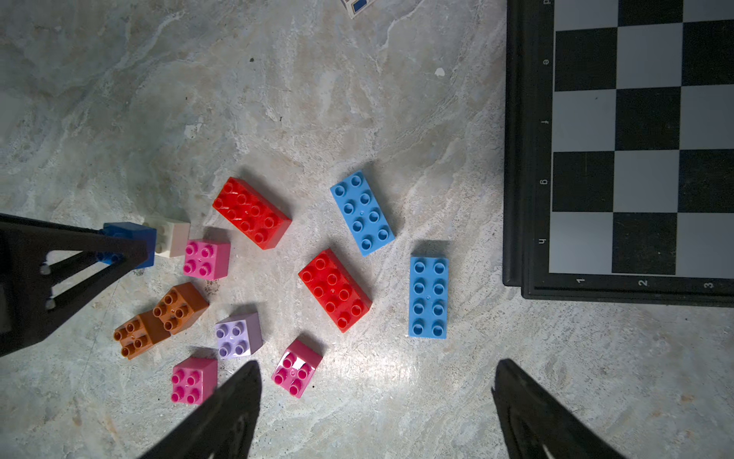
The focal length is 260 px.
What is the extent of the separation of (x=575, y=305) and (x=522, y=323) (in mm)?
45

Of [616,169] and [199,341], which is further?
[199,341]

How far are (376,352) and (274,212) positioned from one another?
15.3 centimetres

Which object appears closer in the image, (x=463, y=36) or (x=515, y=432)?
(x=515, y=432)

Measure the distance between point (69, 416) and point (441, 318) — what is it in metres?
0.41

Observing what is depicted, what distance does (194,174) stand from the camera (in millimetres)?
254

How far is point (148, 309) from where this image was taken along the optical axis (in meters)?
0.27

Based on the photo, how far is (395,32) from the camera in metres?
0.23

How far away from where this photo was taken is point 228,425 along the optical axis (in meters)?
0.08

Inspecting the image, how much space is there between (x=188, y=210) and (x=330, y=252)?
0.501 feet

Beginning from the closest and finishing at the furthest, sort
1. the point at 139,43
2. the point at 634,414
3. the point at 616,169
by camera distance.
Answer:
the point at 616,169 → the point at 634,414 → the point at 139,43

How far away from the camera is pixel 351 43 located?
0.23 m

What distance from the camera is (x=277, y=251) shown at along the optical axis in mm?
247

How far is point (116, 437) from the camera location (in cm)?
27.4

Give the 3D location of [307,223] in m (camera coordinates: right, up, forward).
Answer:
(-0.063, 0.003, 0.243)

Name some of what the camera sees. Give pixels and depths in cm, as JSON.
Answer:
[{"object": "lilac square", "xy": [237, 335], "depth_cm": 23.3}]

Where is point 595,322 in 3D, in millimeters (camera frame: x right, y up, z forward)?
(185, -75, 216)

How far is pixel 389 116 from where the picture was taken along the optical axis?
230mm
